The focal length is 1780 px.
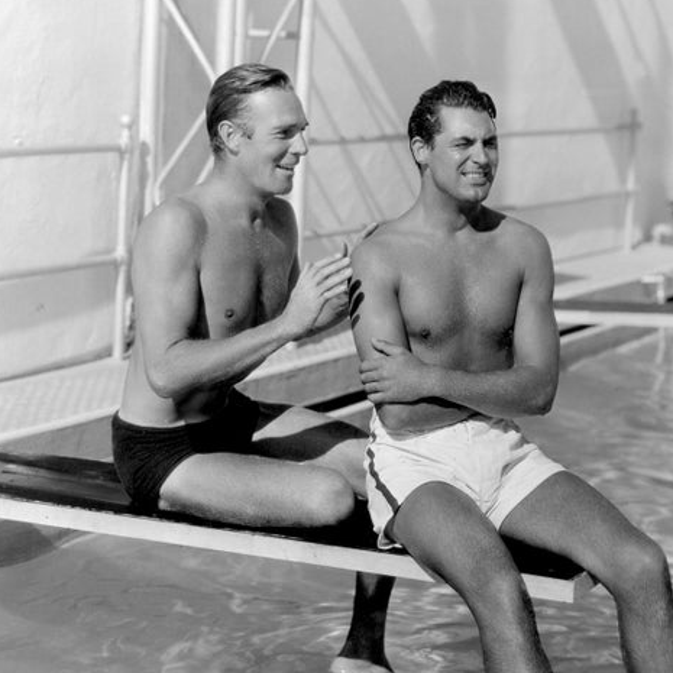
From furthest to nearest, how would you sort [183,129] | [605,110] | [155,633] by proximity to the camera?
[605,110]
[183,129]
[155,633]

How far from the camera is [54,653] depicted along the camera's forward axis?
4031mm

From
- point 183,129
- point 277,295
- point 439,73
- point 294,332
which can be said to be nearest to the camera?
point 294,332

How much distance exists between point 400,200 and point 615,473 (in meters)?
2.60

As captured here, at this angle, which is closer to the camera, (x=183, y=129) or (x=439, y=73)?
(x=183, y=129)

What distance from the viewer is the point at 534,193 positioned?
9484 millimetres

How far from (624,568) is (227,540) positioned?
693 mm

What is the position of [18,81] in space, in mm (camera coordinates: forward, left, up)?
(5814, 1023, 818)

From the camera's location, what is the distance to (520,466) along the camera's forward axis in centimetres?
297

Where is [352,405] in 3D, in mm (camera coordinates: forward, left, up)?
(6267, -56, -245)

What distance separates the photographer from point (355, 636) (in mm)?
3761

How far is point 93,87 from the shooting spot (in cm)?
611

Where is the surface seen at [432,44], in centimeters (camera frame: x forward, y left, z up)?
(834, -45, 136)

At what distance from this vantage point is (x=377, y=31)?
26.0 ft

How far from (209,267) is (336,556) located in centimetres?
59

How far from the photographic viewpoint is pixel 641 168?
416 inches

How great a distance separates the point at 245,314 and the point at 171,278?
18 centimetres

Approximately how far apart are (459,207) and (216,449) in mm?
707

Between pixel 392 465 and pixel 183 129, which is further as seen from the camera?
pixel 183 129

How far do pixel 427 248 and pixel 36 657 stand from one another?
1.56 metres

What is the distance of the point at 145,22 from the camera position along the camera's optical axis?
613cm

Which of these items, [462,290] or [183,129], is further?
[183,129]

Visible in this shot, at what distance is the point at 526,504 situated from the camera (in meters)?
2.89
